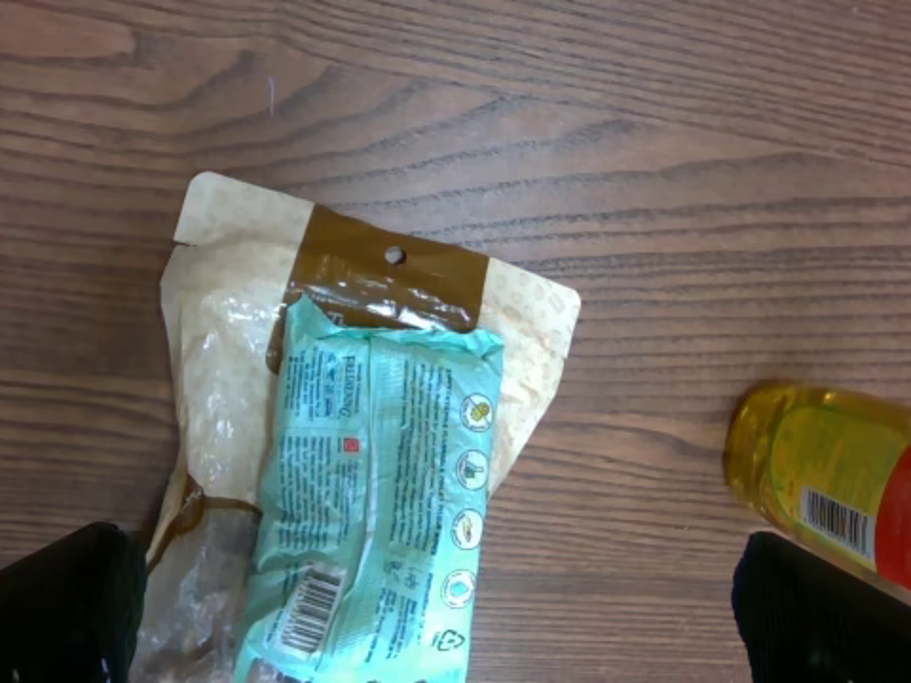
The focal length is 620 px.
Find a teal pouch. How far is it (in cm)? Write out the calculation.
Position in the image: (384, 410)
Edges: (261, 487), (482, 518)
Apparent size = sqrt((482 - 261)**2 + (518 - 487)**2) = 223 px
Real size ~ 7.4 cm
Distance from the camera = focal length * real size / apparent size = 620 * 7.4 / 223 = 20.6 cm
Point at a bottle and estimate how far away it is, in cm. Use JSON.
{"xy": [894, 501], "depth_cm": 20.0}
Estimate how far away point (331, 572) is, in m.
0.20
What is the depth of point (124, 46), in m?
0.21
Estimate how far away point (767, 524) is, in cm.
28.4
